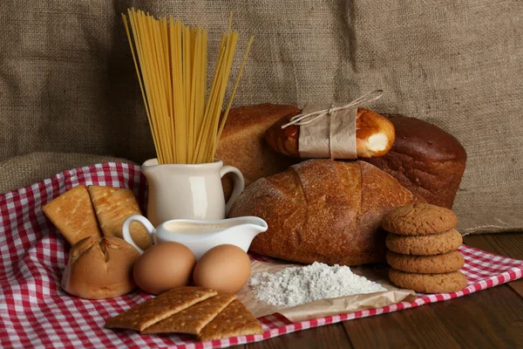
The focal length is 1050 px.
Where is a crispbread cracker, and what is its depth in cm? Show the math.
Pixel: (159, 308)
Edge pixels: (105, 327), (213, 290)
Apparent size = sqrt((213 - 105)^2 + (327 - 290)^2) = 114 px
Physical size ≈ 10.6 cm
Distance = focal length * physical size / apparent size = 1050 * 10.6 / 114 = 97.6 cm
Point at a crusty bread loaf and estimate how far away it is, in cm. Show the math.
Pixel: (323, 212)
Edge pixels: (231, 215), (412, 200)
Apparent size = sqrt((412 - 231)^2 + (215 - 200)^2) = 182 px
Physical size ≈ 20.1 cm
Distance = focal length * physical size / apparent size = 1050 * 20.1 / 182 = 116.0 cm
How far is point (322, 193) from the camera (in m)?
1.165
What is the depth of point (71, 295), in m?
1.075
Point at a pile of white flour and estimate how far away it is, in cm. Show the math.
Pixel: (309, 284)
Edge pixels: (250, 286), (386, 290)
Apparent size = sqrt((386 - 250)^2 + (290 - 286)^2) = 136 px
Physical size ≈ 13.6 cm
Distance = focal length * physical size / apparent size = 1050 * 13.6 / 136 = 105.0 cm
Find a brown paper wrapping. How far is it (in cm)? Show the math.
Pixel: (326, 303)
Edge pixels: (239, 297), (415, 294)
Apparent size = sqrt((415 - 239)^2 + (297 - 294)^2) = 176 px
Physical size ≈ 17.1 cm
Distance = focal length * physical size / apparent size = 1050 * 17.1 / 176 = 102.0 cm
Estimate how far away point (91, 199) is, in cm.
120.6
